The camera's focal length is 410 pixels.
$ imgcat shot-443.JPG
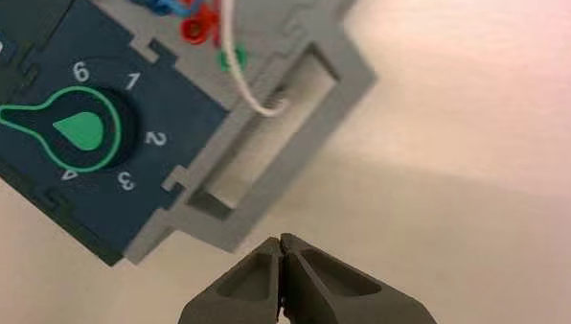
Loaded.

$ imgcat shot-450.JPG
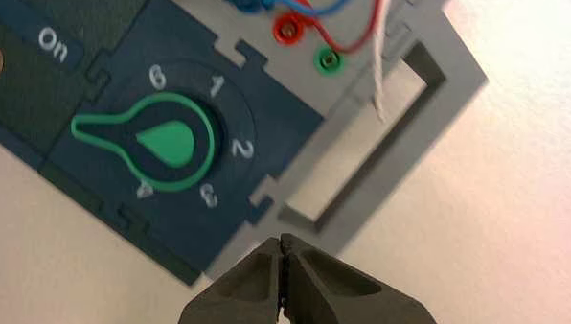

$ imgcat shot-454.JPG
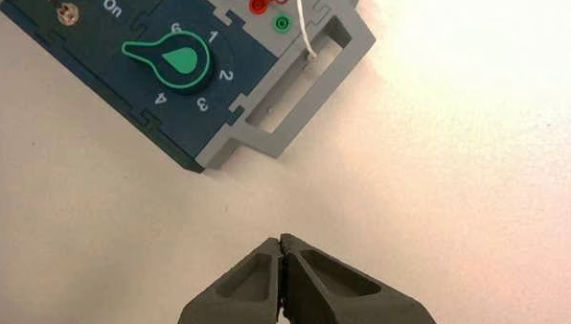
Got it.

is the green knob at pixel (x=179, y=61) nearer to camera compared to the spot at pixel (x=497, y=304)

yes

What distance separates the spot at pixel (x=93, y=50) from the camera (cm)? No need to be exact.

~31 cm

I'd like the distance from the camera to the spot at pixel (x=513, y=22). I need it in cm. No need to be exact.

~41 cm

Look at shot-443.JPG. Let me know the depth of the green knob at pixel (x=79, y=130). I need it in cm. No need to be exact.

~19 cm

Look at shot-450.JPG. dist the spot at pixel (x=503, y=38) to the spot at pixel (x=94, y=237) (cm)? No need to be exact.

~32 cm

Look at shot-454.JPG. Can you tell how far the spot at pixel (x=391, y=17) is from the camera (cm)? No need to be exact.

~41 cm

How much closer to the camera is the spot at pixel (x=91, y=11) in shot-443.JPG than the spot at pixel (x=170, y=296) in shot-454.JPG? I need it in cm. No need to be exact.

18 cm

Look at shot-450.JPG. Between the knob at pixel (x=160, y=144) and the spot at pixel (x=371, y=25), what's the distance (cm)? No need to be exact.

~11 cm

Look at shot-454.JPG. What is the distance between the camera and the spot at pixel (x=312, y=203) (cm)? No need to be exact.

~39 cm

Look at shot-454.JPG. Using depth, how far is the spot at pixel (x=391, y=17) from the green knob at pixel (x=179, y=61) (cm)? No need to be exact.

~22 cm

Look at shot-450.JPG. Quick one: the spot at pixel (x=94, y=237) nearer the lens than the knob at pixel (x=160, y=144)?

no

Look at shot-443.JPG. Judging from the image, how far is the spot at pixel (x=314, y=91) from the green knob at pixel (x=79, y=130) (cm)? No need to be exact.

~16 cm

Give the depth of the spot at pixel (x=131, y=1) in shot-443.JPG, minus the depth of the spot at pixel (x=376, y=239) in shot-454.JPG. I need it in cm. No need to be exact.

-21 cm

